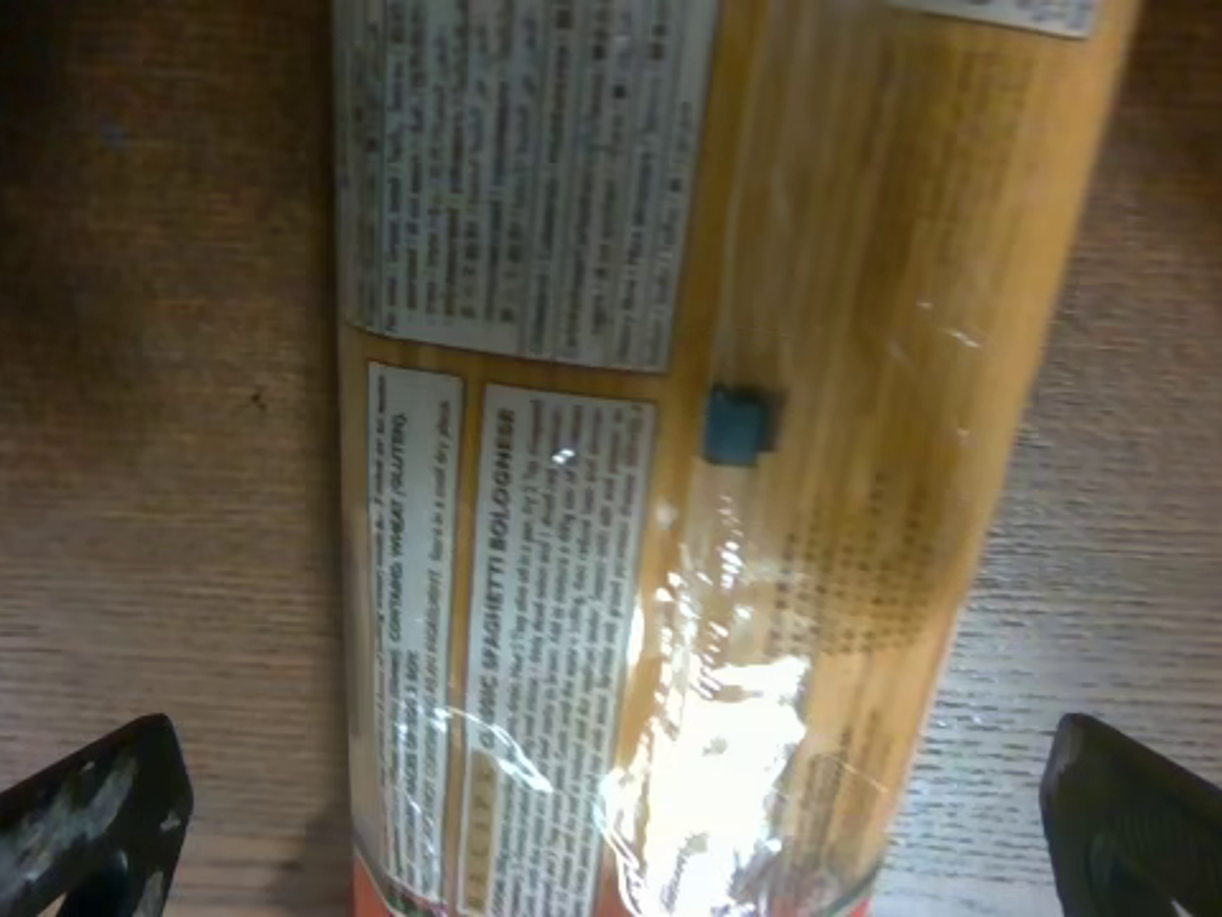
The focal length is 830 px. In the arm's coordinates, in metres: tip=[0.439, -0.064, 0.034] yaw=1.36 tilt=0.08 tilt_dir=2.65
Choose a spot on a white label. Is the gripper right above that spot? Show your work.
White label: at (566, 449)
Where the gripper would land: (621, 716)
Gap right in the image ≈ -0.006 m
Gap up in the image ≈ 0.034 m
Image right, in the arm's axes = (cos(yaw), sin(yaw)) = (cos(1.36), sin(1.36)) = (0.209, 0.978)
Image up, in the arm's axes = (-sin(yaw), cos(yaw)) = (-0.978, 0.209)
Move = gap right · image right + gap up · image up = -0.006 · (0.209, 0.978) + 0.034 · (-0.978, 0.209) = (-0.035, 0.001) m
New position = tip + move = (0.439, -0.064) + (-0.035, 0.001) = (0.404, -0.063) m
Length of the move = √((-0.035)² + 0.001²) = 0.035 m
Lined up (within 0.02 m)? 0.035 ≥ 0.02, so no
